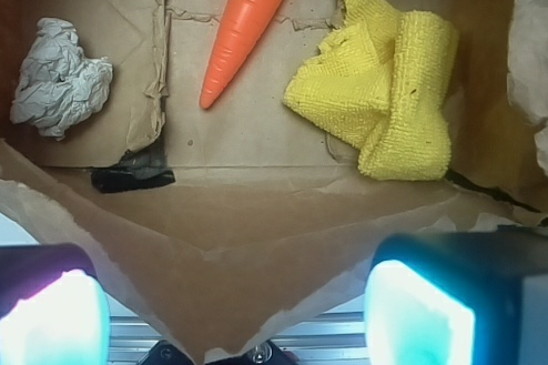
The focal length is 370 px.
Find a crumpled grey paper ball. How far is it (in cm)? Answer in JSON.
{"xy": [60, 78], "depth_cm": 19.7}
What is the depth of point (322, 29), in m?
0.210
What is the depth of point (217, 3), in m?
0.207
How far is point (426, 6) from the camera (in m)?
0.201
